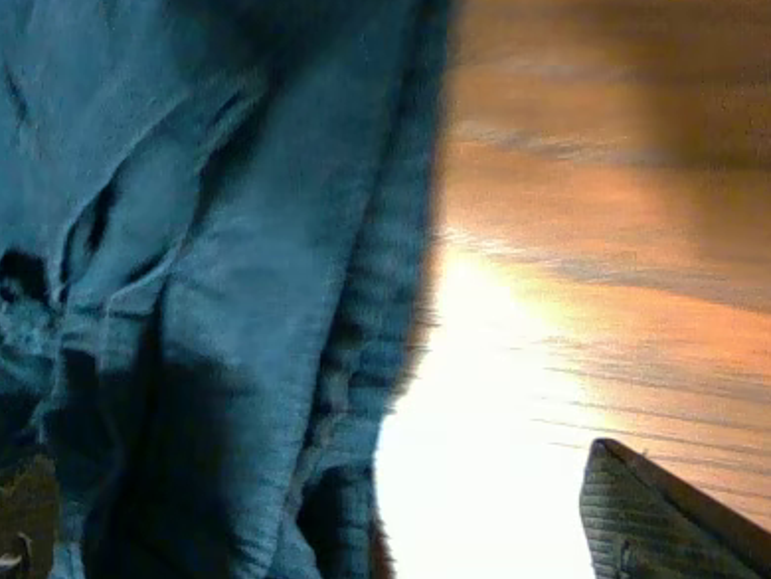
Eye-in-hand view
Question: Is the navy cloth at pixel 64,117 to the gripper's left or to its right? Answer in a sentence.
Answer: The side of the gripper that the navy cloth at pixel 64,117 is on is the left.

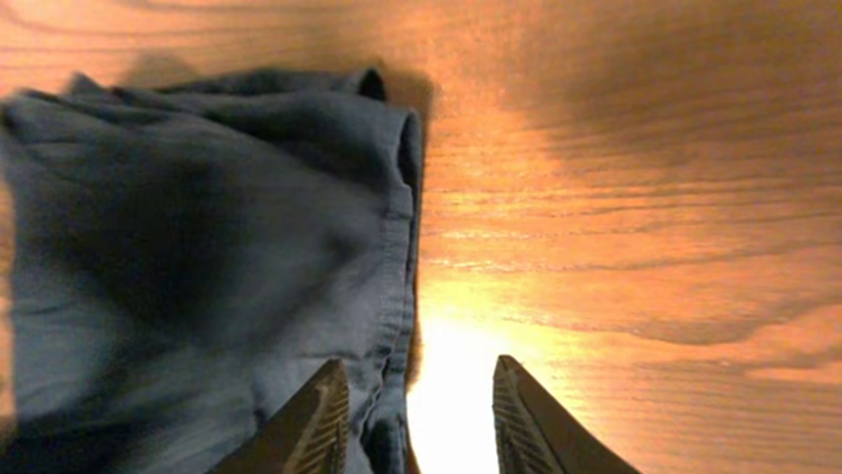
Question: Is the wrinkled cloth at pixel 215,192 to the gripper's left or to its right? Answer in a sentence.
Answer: The side of the gripper that the wrinkled cloth at pixel 215,192 is on is the left.

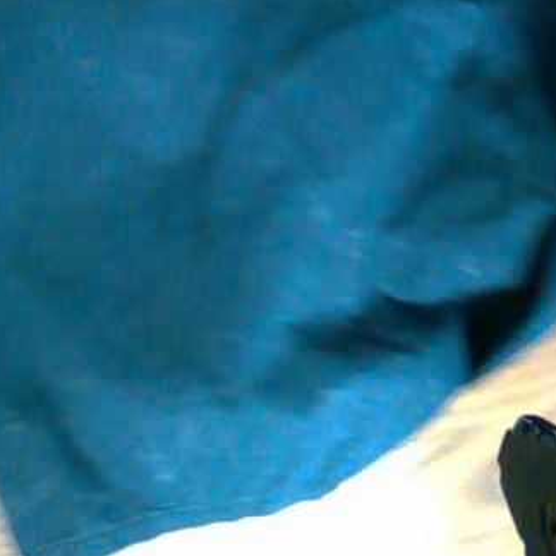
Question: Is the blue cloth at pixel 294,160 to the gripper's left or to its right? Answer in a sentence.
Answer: The side of the gripper that the blue cloth at pixel 294,160 is on is the right.

